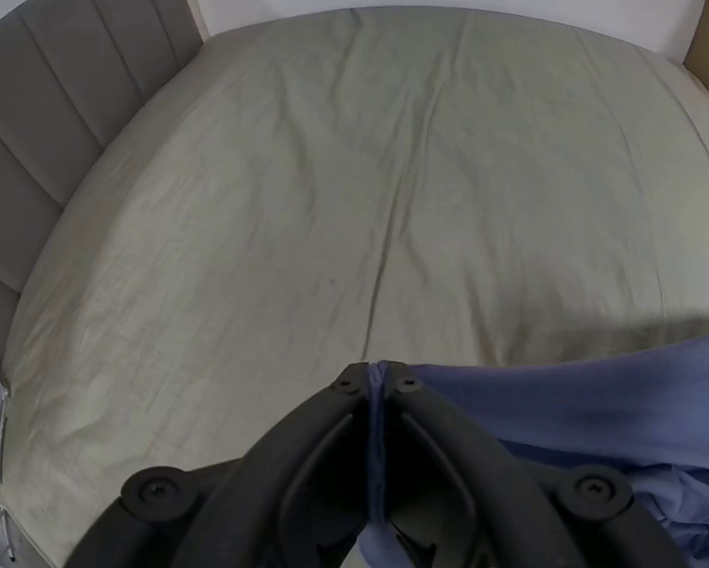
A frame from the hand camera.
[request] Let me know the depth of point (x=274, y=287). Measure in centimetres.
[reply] 25.6 cm.
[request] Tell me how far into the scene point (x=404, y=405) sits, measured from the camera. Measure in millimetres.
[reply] 87 mm.
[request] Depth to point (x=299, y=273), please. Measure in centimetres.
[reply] 25.8 cm.
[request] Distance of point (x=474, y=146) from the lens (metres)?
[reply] 0.294 m.
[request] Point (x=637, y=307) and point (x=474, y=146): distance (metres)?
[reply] 0.234 m.
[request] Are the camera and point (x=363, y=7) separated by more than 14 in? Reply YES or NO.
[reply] YES.
